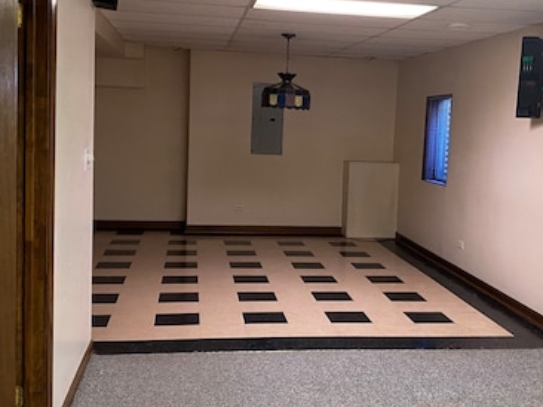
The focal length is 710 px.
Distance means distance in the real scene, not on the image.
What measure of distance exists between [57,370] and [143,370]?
0.94m

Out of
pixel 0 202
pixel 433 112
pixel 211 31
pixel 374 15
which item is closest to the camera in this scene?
pixel 0 202

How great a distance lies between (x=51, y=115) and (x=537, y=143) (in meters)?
3.84

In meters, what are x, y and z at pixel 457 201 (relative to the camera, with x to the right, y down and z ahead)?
(1.87, -0.02, 7.06)

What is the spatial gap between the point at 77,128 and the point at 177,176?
5838mm

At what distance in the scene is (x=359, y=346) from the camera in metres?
4.70

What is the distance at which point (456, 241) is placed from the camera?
7.09m

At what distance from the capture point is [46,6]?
287cm

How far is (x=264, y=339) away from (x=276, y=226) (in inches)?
186

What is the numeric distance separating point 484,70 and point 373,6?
180cm

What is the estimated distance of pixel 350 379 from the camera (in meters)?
4.08

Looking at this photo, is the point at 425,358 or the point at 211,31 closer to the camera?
the point at 425,358

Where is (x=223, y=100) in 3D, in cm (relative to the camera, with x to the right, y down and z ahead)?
(-61, -132, 917)

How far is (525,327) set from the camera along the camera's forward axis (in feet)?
17.2

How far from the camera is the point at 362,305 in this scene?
5.80 m

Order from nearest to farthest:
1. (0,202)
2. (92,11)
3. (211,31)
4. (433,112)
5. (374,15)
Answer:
(0,202) < (92,11) < (374,15) < (211,31) < (433,112)

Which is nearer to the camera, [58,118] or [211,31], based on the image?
[58,118]

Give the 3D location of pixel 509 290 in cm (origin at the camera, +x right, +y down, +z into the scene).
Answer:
(200, 73, 586)

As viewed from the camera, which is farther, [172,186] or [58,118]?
[172,186]

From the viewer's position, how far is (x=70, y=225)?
3.54m

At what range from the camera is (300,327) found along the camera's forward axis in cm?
511

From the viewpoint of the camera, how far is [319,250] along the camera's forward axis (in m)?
8.37

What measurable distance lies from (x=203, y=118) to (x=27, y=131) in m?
6.34
